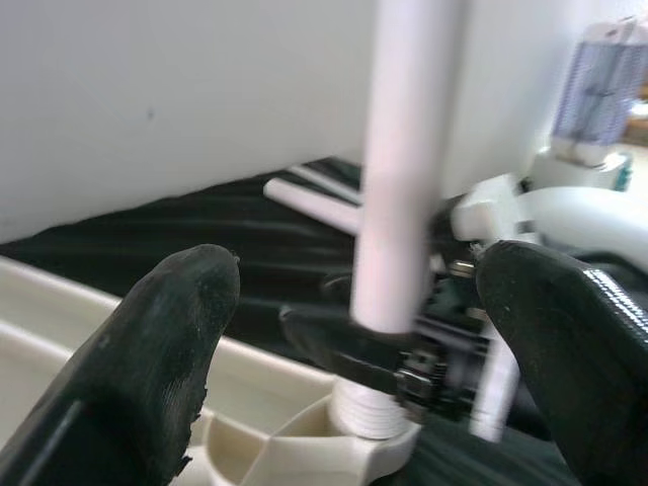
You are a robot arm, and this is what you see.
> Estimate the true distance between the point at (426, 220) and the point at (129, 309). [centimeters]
14.3 centimeters
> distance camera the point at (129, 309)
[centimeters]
6.5 centimeters
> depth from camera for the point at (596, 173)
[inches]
37.8 inches
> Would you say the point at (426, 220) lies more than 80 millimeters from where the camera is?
yes
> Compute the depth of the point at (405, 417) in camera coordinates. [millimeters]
216 millimeters
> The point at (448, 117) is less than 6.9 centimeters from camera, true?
no
